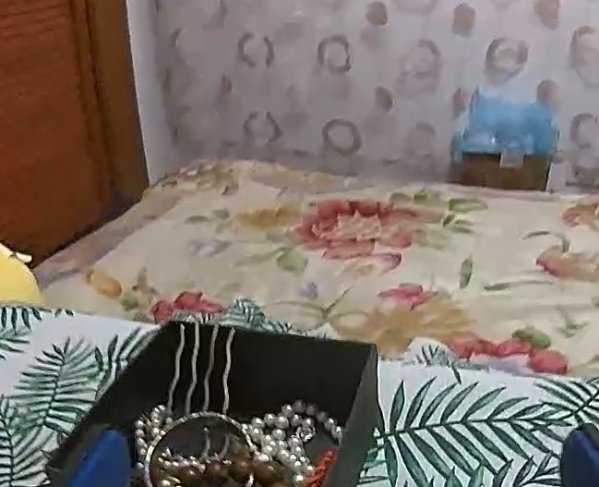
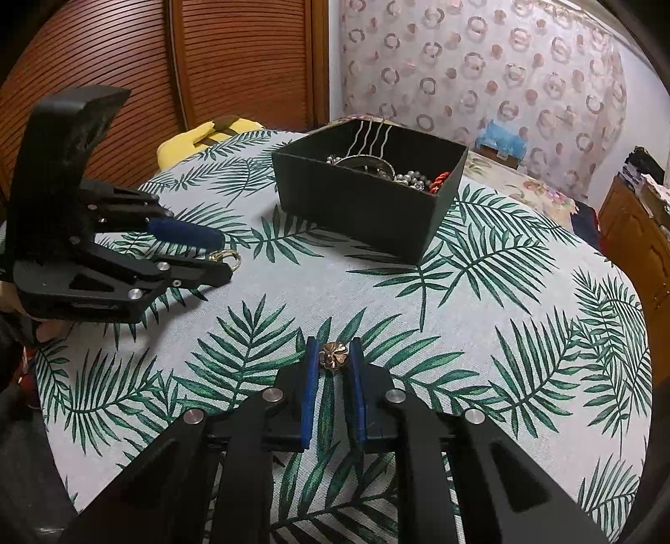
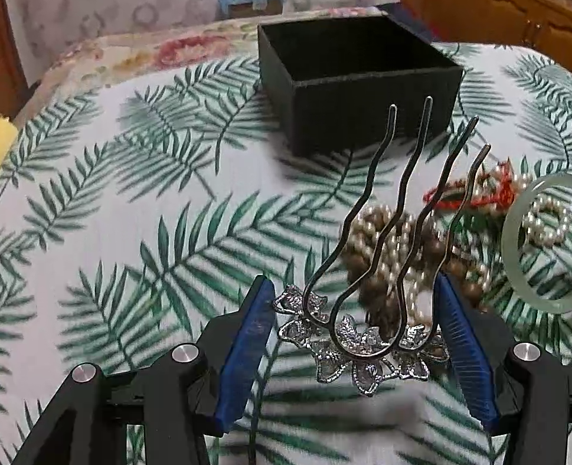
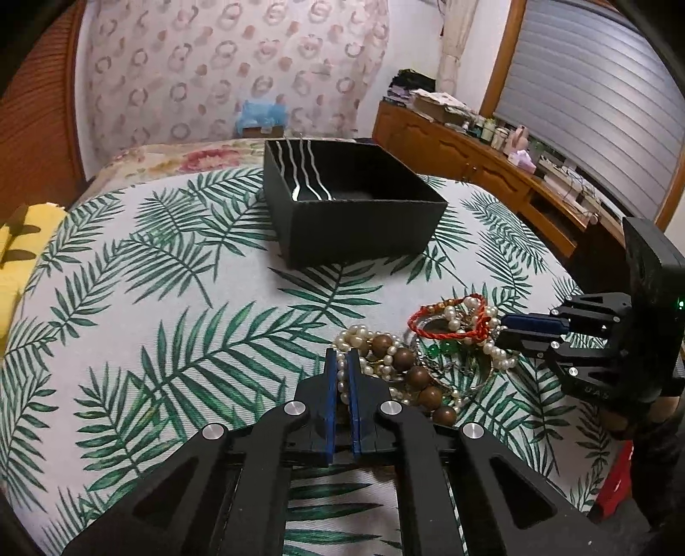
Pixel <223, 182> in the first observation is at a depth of 1.47 metres.
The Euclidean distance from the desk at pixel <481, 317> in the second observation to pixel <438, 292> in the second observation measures 0.03 metres.
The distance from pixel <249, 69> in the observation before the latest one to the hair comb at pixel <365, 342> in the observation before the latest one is 0.30 metres.
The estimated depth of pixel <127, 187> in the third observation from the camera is 0.24 metres.
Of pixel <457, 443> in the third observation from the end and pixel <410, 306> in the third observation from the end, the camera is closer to pixel <457, 443> in the third observation from the end.
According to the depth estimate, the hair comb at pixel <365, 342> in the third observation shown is 0.13 metres from the camera.
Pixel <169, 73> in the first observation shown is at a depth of 2.30 metres.
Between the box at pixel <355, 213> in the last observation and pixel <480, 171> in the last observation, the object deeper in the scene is pixel <480, 171> in the last observation.
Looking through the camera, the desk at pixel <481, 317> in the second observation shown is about 0.14 metres away.
